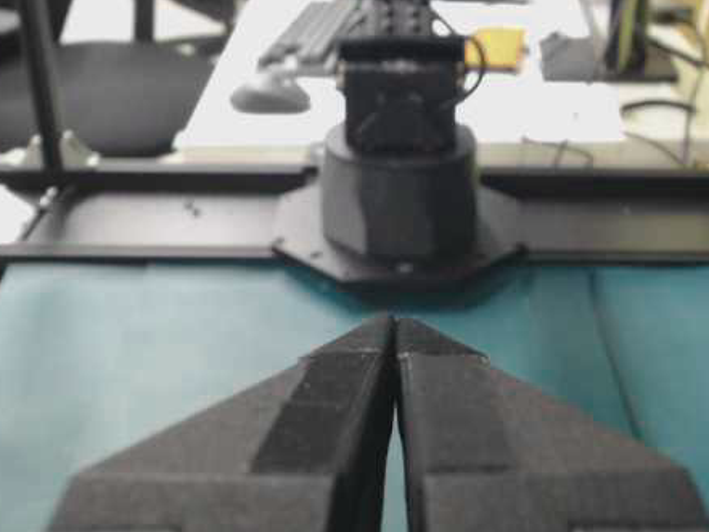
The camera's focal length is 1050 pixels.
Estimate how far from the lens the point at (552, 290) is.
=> 76 centimeters
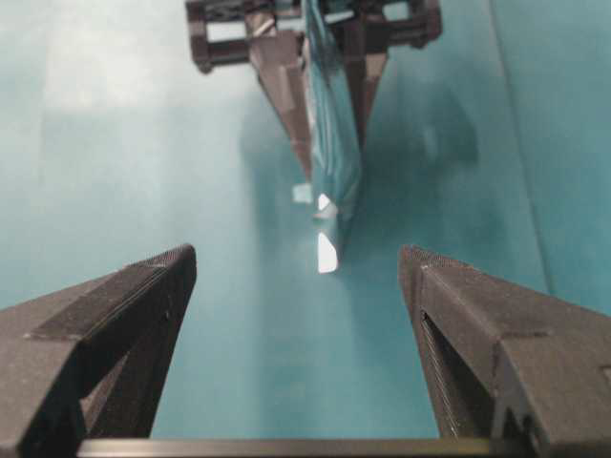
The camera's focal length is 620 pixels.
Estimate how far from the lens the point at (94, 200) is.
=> 42 centimeters
